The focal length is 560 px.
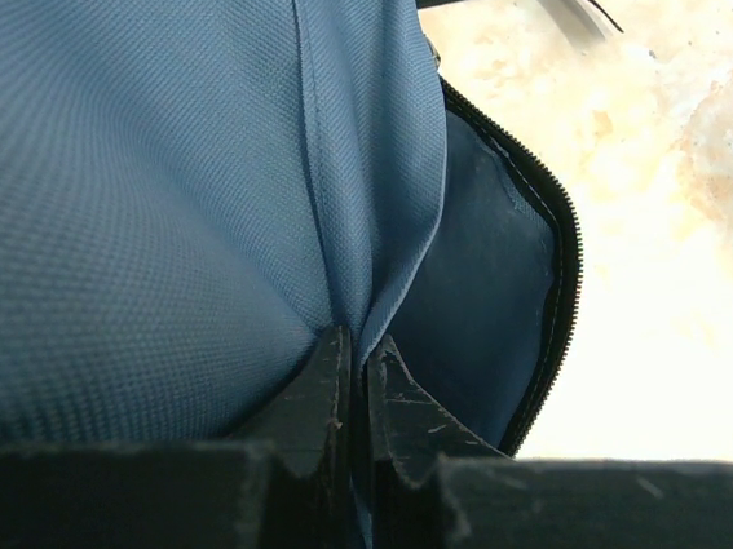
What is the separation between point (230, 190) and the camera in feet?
0.405

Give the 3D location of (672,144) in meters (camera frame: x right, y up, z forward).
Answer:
(0.194, 0.083, 0.355)

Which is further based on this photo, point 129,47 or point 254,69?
point 254,69

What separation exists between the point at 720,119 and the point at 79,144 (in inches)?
15.43

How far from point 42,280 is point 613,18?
391 mm

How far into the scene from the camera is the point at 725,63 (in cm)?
35.9

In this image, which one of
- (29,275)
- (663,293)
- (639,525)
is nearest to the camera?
(639,525)

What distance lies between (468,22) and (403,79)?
9.50 inches

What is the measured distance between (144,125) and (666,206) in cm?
33.9

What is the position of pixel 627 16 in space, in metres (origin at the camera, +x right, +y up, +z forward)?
(0.168, 0.167, 0.360)

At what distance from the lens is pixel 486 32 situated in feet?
1.173

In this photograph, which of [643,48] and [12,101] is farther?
[643,48]

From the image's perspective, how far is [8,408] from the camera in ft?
0.198

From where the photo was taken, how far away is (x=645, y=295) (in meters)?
0.350

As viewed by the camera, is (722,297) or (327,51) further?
(722,297)

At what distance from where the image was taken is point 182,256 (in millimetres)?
95

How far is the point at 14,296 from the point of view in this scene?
63 mm

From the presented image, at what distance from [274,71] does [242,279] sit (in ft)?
0.182

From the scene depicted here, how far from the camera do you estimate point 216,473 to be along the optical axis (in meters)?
0.033

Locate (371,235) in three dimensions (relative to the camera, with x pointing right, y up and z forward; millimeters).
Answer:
(1, 11, 153)

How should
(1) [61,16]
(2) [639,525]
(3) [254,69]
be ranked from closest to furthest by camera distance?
(2) [639,525] < (1) [61,16] < (3) [254,69]

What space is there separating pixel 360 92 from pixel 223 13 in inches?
1.65

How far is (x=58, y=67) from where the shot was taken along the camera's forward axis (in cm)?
8.8
